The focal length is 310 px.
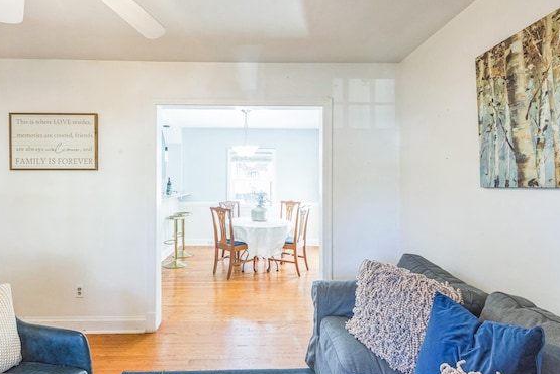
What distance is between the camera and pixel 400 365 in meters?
1.44

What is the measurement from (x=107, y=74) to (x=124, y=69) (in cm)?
16

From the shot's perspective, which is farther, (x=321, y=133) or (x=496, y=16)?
(x=321, y=133)

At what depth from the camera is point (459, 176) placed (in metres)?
2.01

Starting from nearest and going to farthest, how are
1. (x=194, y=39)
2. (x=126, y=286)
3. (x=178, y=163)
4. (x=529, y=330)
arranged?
(x=529, y=330) < (x=194, y=39) < (x=126, y=286) < (x=178, y=163)

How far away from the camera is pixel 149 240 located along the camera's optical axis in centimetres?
269

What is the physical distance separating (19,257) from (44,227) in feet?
1.08

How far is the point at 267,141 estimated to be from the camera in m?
6.33

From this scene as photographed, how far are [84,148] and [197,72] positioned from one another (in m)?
1.21

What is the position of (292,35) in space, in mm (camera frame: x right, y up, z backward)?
(88, 1094, -2196)

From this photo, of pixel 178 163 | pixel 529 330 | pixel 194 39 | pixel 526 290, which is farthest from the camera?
pixel 178 163

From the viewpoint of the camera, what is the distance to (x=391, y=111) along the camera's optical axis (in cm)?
284

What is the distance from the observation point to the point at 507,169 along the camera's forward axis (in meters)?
1.58

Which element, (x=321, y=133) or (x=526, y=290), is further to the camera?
(x=321, y=133)

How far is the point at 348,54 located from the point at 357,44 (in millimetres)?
187

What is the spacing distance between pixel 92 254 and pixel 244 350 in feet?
5.12

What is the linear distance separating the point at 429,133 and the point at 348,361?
169cm

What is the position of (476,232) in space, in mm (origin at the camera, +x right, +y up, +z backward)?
(1145, -267, -1853)

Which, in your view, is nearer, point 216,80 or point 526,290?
point 526,290

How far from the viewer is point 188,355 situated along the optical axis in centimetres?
235

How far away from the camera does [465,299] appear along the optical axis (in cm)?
151

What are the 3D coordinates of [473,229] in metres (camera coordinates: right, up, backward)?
(1.14, -0.25, -1.88)

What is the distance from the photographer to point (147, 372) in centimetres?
210
